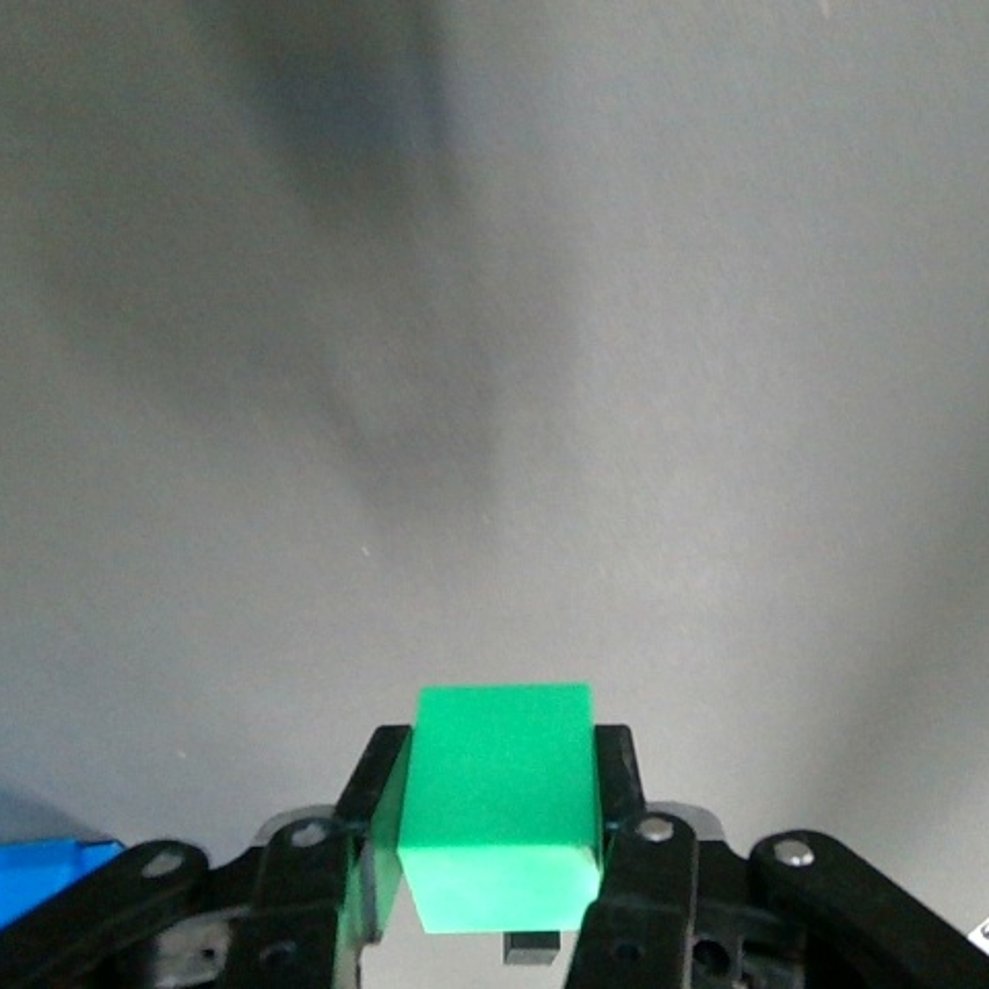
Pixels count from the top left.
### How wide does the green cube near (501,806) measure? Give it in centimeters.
Close to 3.4 cm.

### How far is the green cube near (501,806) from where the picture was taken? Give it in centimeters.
Depth: 13.4 cm.

